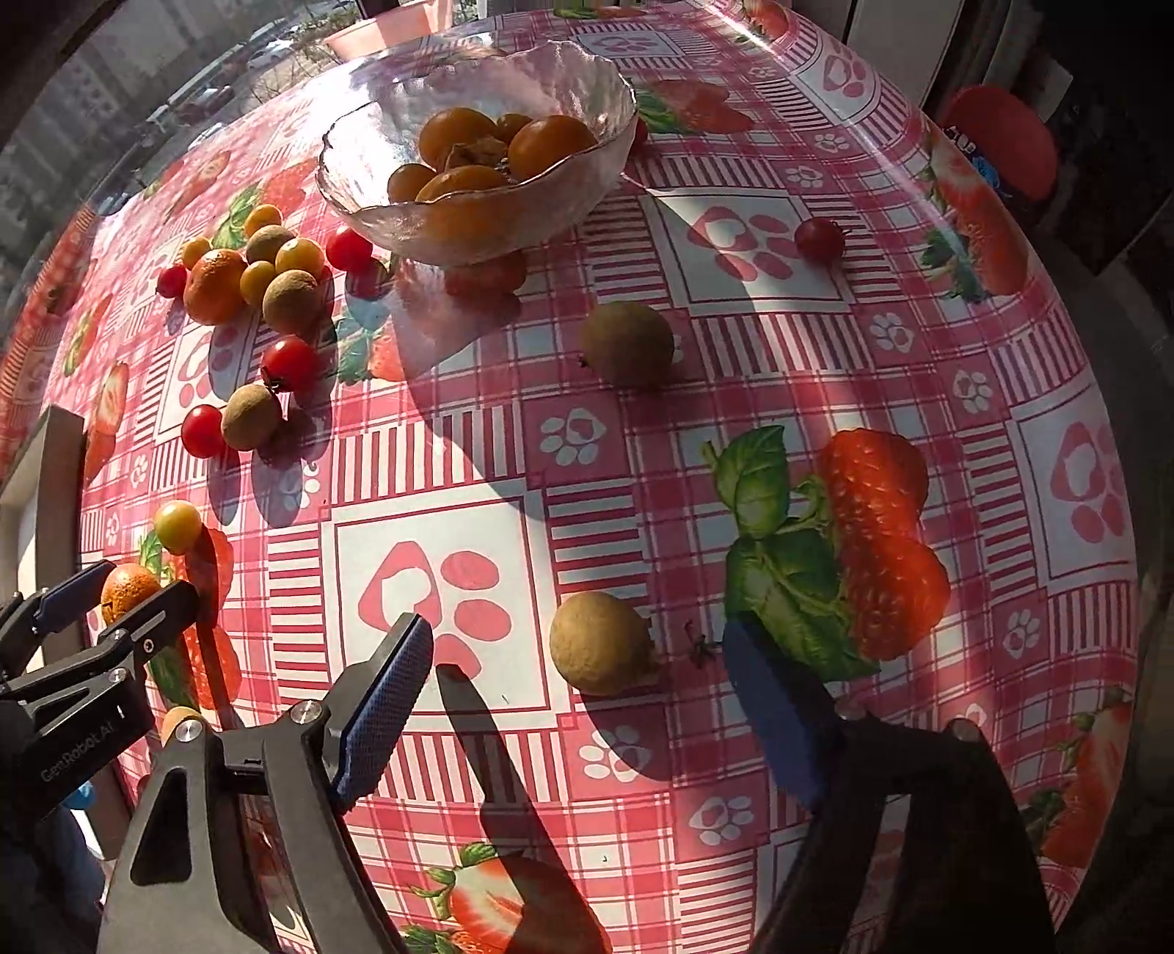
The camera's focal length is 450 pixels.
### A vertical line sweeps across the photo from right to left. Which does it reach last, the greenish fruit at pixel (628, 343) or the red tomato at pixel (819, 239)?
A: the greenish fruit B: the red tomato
A

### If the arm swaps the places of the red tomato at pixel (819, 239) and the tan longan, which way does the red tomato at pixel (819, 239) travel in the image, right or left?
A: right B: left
B

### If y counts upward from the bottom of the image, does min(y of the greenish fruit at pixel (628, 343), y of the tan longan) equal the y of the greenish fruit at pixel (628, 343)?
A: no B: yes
A

